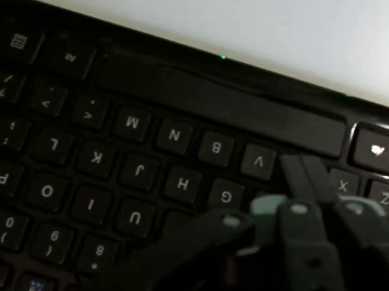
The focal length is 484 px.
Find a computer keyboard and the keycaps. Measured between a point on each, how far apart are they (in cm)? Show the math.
Computer keyboard: at (137, 173), depth ≈ 20.4 cm
Keycaps: at (95, 159), depth ≈ 20.4 cm
Gap across the image ≈ 1.9 cm
Depth gap = 20.4 − 20.4 = 0.0 cm
Distance = √(gap across the image² + depth gap²) = √(1.9² + 0.0²) = 1.9 cm
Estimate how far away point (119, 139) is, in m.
0.209
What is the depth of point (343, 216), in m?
0.123
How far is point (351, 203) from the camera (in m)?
0.129
